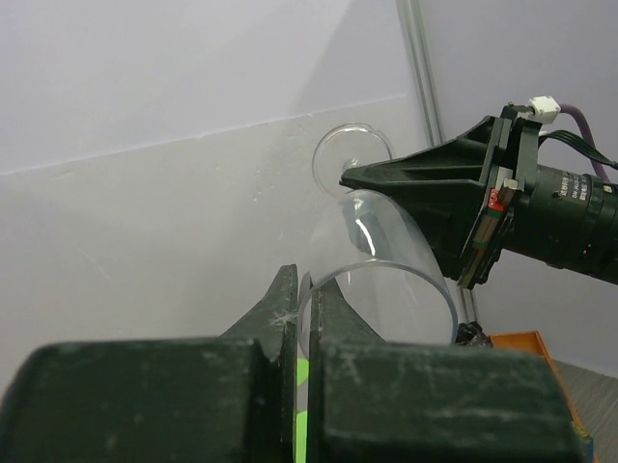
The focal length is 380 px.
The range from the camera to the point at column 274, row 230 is 67.0 cm.
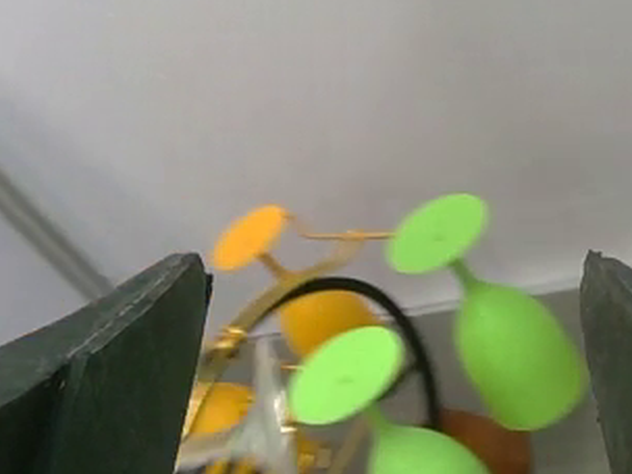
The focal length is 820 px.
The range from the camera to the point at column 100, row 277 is 109.1 cm.
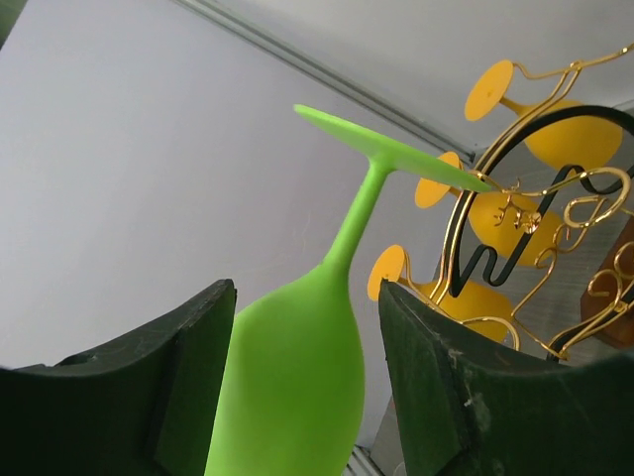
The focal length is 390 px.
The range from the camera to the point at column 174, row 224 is 76.3 cm.
